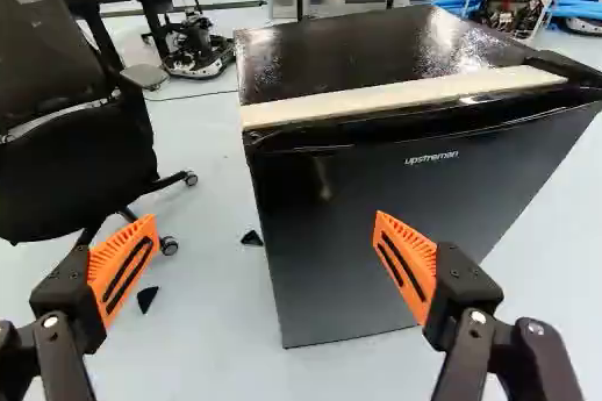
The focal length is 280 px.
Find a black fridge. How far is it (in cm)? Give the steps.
Location: (454, 163)
Edges: (255, 190), (574, 144)
Span in the image = √((574 − 255)² + (190 − 144)²) = 322 px
Physical span ≈ 44.6 cm
Depth = focal length × physical span ÷ span in the image = 280 × 44.6 ÷ 322 = 38.8 cm
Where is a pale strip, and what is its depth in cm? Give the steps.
Location: (495, 79)
Edges: (242, 118), (549, 72)
Span in the image = √((549 − 242)² + (118 − 72)²) = 310 px
Physical span ≈ 40.4 cm
Depth = focal length × physical span ÷ span in the image = 280 × 40.4 ÷ 310 = 36.5 cm
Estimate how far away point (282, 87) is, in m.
0.393
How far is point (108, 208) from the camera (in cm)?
78.2
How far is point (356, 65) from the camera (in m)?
0.421
